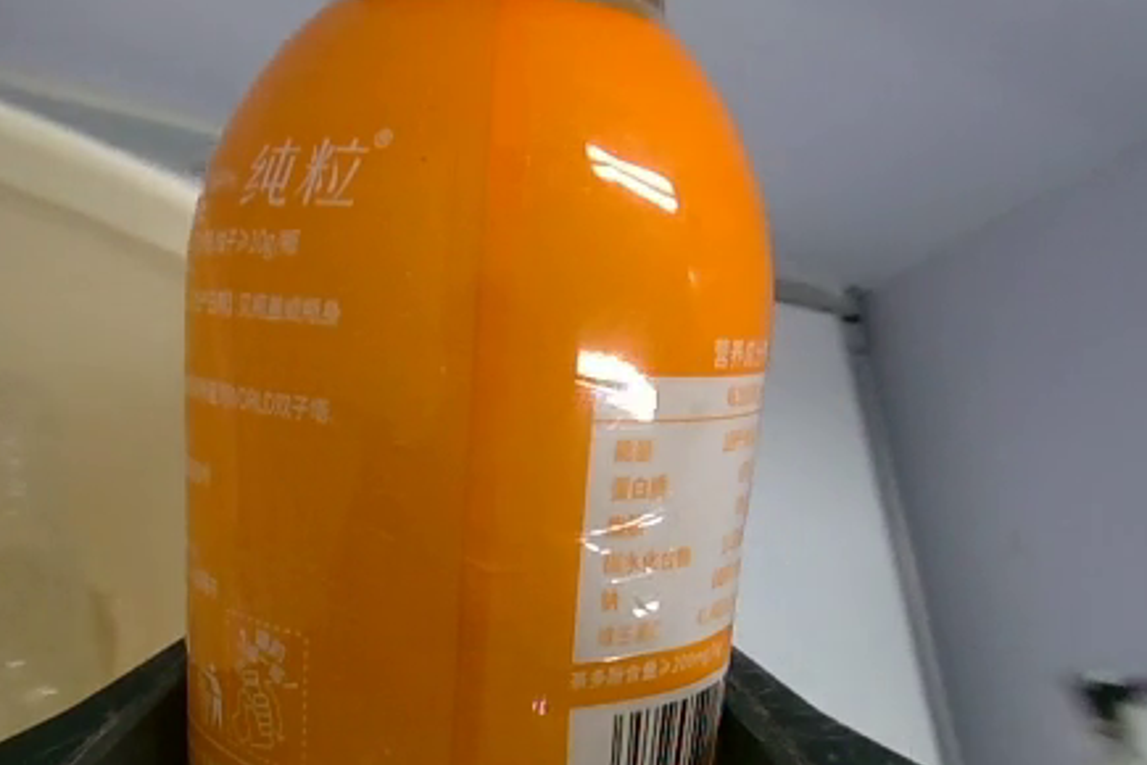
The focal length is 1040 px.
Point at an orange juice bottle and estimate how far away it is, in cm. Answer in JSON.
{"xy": [481, 302], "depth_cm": 8.5}
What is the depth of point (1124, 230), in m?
0.733
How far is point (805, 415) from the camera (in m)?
0.813
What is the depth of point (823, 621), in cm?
75.4
